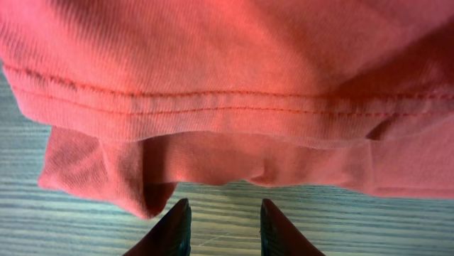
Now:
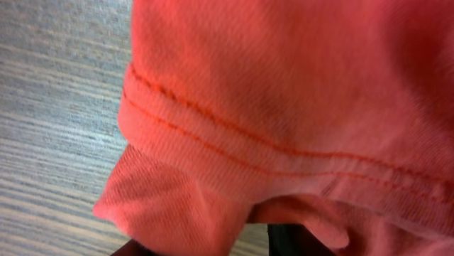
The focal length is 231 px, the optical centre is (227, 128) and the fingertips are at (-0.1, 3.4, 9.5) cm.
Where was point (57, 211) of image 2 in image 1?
[42, 201]
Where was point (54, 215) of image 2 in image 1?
[41, 204]
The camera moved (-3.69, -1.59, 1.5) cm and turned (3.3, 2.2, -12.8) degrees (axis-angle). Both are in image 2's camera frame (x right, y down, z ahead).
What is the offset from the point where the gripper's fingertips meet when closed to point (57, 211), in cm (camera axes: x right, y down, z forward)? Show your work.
Match in image 1: (42, 201)
Lens distortion: small
Without the rotation = (42, 201) rotated by (-3.3, -2.2, 12.8) degrees = (10, 172)
Disparity in x = 10 - 57 = -47 px
Pixels from centre = 10 - 227 = -217 px
Depth = (focal length * move right - pixels from centre * move ahead) / disparity = (231 * (-3.69) - (-217) * 1.5) / (-47) = (-852.39 - (-325.5)) / (-47) = -526.89 / (-47) = 11.2 cm
Right of the camera: about -8.4 cm
Down from the camera: about 4.1 cm
Offset = (right, down, depth) - fingertips = (-8.4, 4.1, 11.2) - (-0.1, 3.4, 9.5) = (-8.3, 0.7, 1.7) cm
Between the fingers? no
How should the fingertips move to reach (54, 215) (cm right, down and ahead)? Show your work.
Match in image 1: (41, 204)
Lens distortion: small
Without the rotation = (41, 204) rotated by (-3.3, -2.2, 12.8) degrees = (8, 175)
Disparity in x = 8 - 54 = -46 px
Pixels from centre = 8 - 227 = -219 px
Depth = (focal length * move right - pixels from centre * move ahead) / disparity = (231 * (-3.69) - (-219) * 1.5) / (-46) = (-852.39 - (-328.5)) / (-46) = -523.89 / (-46) = 11.4 cm
Right of the camera = (x - centre x) * depth / focal length = (54 - 227) * 11.4 / 231 = -8.5 cm
Down from the camera = (y - centre y) * depth / focal length = (215 - 128) * 11.4 / 231 = 4.3 cm
Offset = (right, down, depth) - fingertips = (-8.5, 4.3, 11.4) - (-0.1, 3.4, 9.5) = (-8.4, 0.9, 1.9) cm
Between the fingers? no
